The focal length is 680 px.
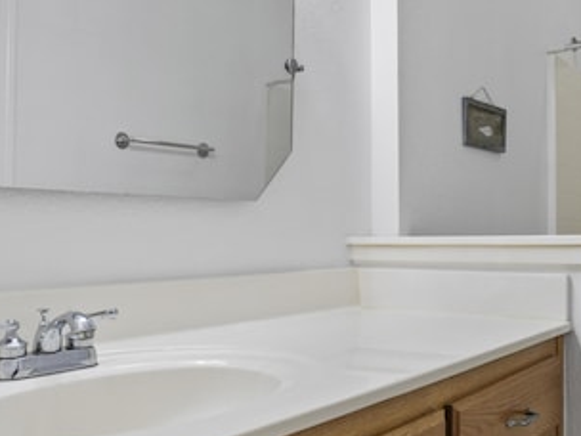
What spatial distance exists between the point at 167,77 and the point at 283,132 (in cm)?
33

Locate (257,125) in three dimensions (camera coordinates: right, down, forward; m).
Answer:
(-0.07, -0.19, 1.47)

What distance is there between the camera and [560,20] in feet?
9.12

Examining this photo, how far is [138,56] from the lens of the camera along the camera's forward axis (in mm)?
1232

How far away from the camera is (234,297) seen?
1.36m

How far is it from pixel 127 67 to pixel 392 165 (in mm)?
808

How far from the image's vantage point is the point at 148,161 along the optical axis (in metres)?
1.24

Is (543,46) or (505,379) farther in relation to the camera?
(543,46)

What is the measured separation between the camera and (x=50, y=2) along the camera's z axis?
112 cm

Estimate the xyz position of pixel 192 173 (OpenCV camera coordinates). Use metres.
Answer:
(-0.18, -0.08, 1.32)

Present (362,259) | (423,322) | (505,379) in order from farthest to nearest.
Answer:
(362,259) > (423,322) > (505,379)

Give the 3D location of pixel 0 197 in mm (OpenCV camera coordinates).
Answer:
(-428, -28, 1069)

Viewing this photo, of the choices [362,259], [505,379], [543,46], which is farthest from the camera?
[543,46]

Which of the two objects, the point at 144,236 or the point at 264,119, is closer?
the point at 144,236

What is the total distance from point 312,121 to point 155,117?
0.49 m

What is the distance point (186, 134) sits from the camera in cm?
132

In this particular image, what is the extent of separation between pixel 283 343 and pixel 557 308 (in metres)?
0.58

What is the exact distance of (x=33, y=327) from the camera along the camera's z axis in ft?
3.41

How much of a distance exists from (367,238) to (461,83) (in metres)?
0.71

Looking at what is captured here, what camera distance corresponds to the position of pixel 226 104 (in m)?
1.41

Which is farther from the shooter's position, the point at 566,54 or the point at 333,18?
the point at 566,54

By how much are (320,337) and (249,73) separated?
0.59 metres

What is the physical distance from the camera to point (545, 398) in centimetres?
122
